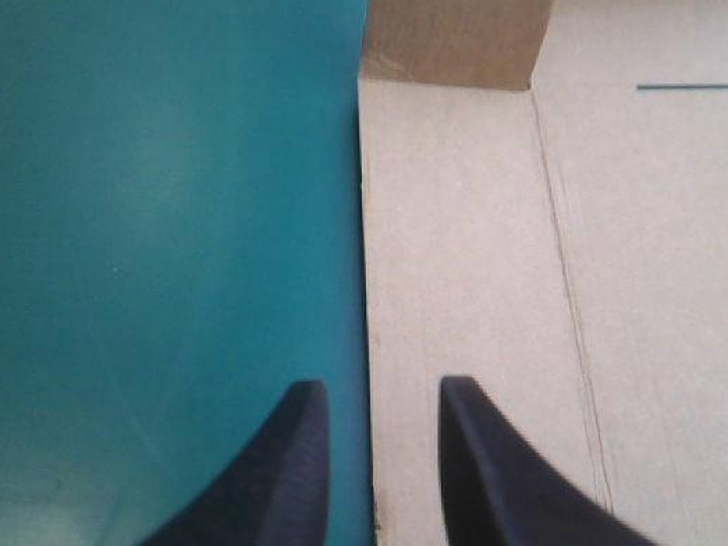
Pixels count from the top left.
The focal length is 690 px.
which farther pixel x=293, y=518 vs pixel x=365, y=219 = pixel x=365, y=219
which farther pixel x=500, y=461 vs pixel x=557, y=304 = pixel x=557, y=304
which farther pixel x=252, y=545 vs pixel x=405, y=114 = pixel x=405, y=114
depth reading for pixel x=568, y=141 (centimetres) = 36.0
pixel x=500, y=461 to pixel x=557, y=304 dist (centimetres) = 24.9
straight-line distance pixel x=405, y=114 to pixel x=365, y=219 (centimetres) = 6.6
Euclidean pixel x=252, y=545–pixel x=568, y=141 (centimetres) = 32.7
